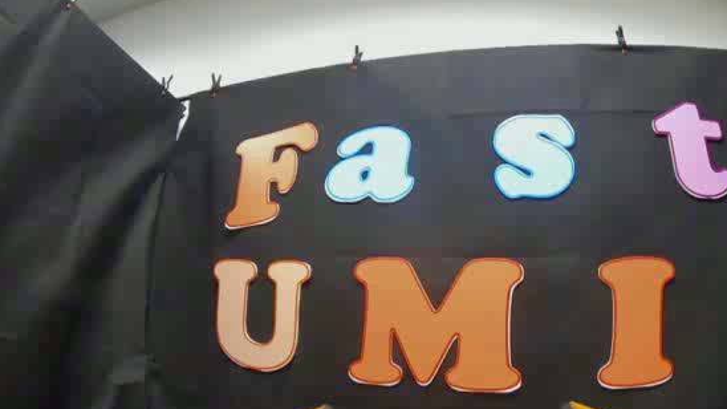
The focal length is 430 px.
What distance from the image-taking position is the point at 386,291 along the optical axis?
3.124 ft

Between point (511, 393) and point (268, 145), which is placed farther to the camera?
point (268, 145)

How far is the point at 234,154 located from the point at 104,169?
0.463m

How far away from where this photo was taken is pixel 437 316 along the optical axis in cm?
88.1

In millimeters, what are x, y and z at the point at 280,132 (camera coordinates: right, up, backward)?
(-273, 266, -1378)

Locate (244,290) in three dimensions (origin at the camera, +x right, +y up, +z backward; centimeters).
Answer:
(-32.7, -25.5, -112.6)

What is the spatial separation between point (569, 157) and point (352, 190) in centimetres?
55.8

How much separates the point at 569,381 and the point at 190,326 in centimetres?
101.6

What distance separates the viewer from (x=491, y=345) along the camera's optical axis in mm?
812

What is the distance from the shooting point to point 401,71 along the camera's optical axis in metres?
1.338

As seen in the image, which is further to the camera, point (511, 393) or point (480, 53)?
point (480, 53)

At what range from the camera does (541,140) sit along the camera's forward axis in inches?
39.94

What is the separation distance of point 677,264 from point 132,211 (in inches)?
61.26

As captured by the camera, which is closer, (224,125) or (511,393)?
(511,393)

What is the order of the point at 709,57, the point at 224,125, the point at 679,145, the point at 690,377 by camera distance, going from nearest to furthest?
the point at 690,377 → the point at 679,145 → the point at 709,57 → the point at 224,125

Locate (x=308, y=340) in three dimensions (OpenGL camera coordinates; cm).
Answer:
(-14.0, -36.2, -98.0)

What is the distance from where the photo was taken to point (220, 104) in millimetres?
1618

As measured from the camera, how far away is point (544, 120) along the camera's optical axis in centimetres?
104.5

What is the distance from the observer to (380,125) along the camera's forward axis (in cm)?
123.0

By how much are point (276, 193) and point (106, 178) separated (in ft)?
2.004

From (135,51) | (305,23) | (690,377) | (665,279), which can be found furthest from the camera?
(135,51)

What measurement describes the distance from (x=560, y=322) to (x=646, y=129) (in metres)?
0.615

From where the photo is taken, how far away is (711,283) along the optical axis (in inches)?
27.47
